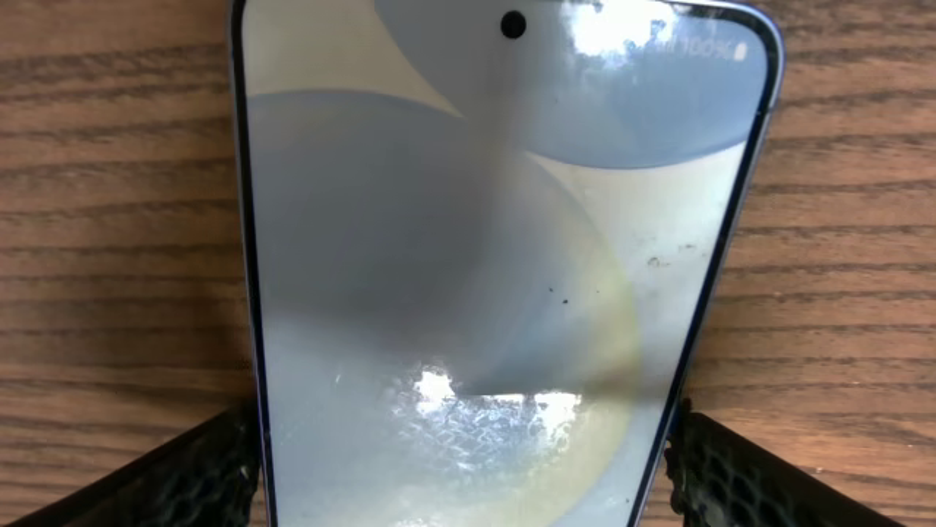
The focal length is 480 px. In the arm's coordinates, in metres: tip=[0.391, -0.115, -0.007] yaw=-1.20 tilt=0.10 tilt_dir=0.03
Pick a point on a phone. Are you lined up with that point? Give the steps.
Phone: pixel (499, 147)
Going straight down, the gripper lands at: (464, 432)
Gap right in the image ≈ 0.004 m
Gap up in the image ≈ 0.057 m
Image right, in the arm's axes = (cos(yaw), sin(yaw)) = (cos(-1.20), sin(-1.20)) = (0.362, -0.932)
Image up, in the arm's axes = (-sin(yaw), cos(yaw)) = (0.932, 0.362)
Move = gap right × image right + gap up × image up = 0.004 × (0.362, -0.932) + 0.057 × (0.932, 0.362) = (0.055, 0.017) m
New position = tip + move = (0.391, -0.115) + (0.055, 0.017) = (0.446, -0.098) m
Distance to move = √(0.055² + 0.017²) = 0.058 m
Lined up (within 0.02 m)? 0.058 ≥ 0.02, so no
